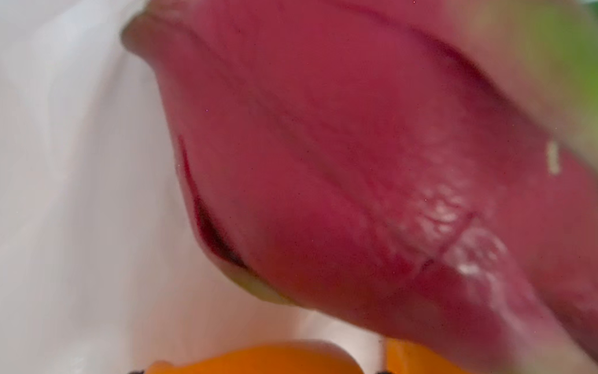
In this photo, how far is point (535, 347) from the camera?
66 millimetres

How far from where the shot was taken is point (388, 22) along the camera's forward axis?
0.177ft

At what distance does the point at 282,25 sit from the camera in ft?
0.18

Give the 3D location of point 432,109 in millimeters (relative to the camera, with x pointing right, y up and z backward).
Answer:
(18, 10, -56)

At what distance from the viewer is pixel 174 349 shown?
0.13m

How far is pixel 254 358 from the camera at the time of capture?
0.291 ft

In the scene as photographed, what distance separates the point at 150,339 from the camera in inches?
5.12

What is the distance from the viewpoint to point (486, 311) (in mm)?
64

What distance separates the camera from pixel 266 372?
85mm

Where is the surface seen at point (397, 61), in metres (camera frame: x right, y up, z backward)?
(0.013, 0.016, -0.055)

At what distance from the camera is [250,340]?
13.7cm
